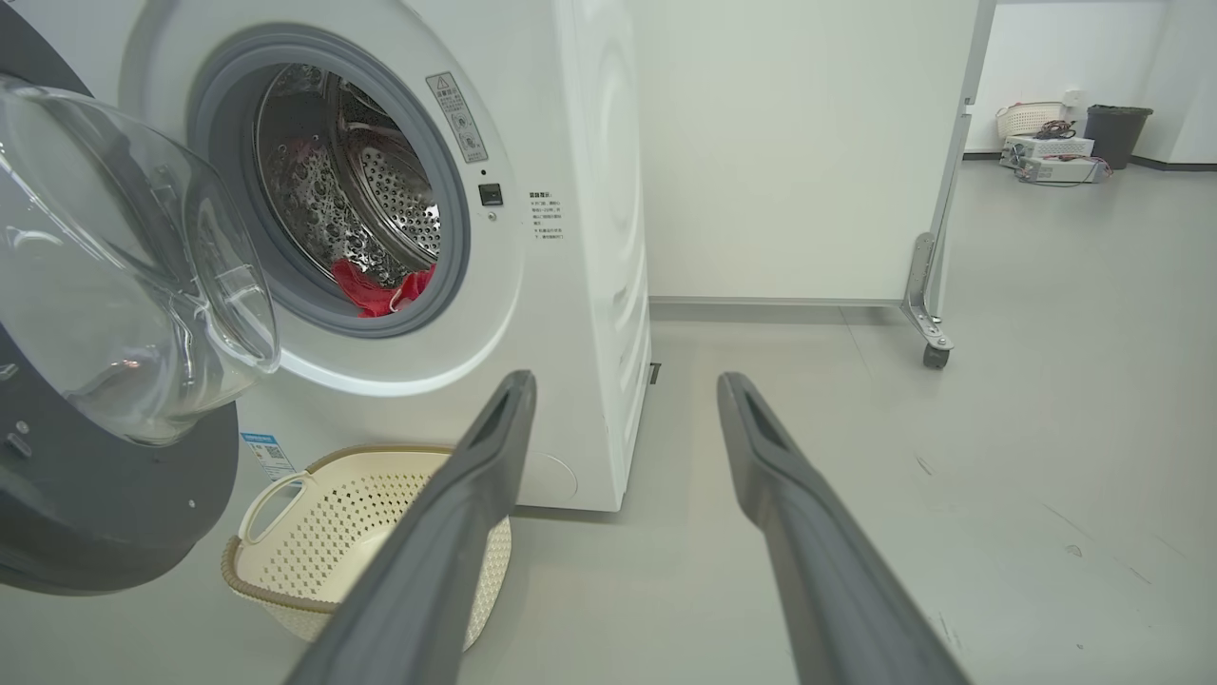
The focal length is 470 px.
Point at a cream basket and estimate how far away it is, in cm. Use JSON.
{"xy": [315, 581], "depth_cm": 60.2}
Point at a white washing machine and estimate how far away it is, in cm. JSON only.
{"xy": [580, 239], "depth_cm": 45.4}
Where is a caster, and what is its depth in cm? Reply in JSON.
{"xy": [936, 357], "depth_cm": 92.6}
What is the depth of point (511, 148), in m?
0.417
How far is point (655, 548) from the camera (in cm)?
64.4
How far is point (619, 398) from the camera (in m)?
0.624
